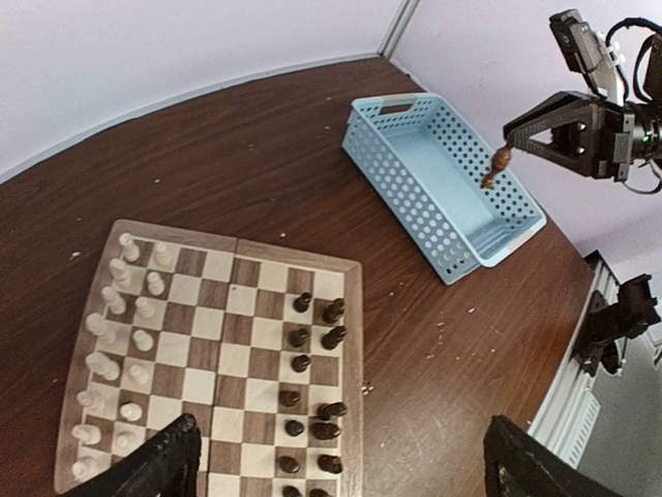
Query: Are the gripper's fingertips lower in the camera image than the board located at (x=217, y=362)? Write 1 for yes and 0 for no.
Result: 1
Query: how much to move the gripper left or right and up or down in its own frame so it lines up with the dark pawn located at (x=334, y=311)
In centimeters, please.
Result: left: 0.9, down: 9.5
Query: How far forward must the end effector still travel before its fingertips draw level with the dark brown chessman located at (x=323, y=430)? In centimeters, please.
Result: 13.2
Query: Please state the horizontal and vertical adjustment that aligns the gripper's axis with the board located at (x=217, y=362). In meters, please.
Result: left: 0.116, down: 0.124
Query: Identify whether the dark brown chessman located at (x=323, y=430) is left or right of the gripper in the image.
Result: left
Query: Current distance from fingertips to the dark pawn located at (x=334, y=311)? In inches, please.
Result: 9.4
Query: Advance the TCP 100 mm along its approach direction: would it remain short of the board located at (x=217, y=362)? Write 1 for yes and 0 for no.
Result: 1
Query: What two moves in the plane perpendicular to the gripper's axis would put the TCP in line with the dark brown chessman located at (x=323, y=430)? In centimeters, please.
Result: left: 1.8, down: 16.7
